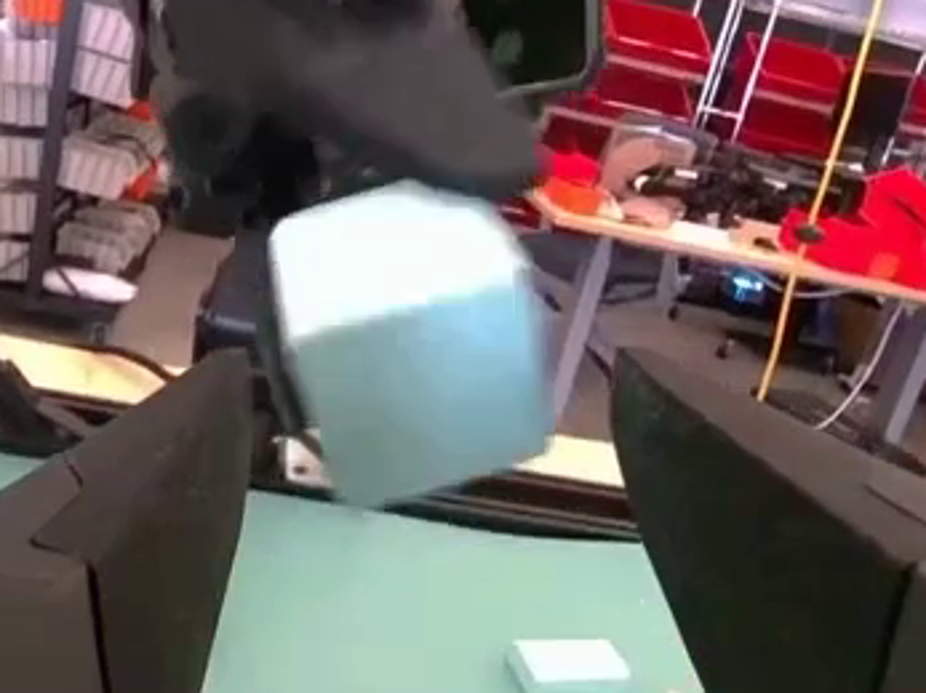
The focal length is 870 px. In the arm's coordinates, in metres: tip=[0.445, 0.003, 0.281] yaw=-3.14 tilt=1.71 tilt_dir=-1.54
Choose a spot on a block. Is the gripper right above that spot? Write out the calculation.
Block: at (396, 350)
Where the gripper would land: (430, 380)
Offset right in the image ≈ -0.006 m
Offset up in the image ≈ -0.002 m
Image right, in the arm's axes = (cos(yaw), sin(yaw)) = (cos(-3.14), sin(-3.14)) = (-1.000, -0.002)
Image up, in the arm's axes = (-sin(yaw), cos(yaw)) = (0.002, -1.000)
Move = offset right × image right + offset up × image up = -0.006 × (-1.000, -0.002) + (-0.002) × (0.002, -1.000) = (0.006, 0.002) m
Target = tip + move = (0.445, 0.003) + (0.006, 0.002) = (0.451, 0.005) m
Distance to move = √(0.006² + 0.002²) = 0.006 m
Lined up (within 0.02 m)? 0.006 < 0.02, so yes
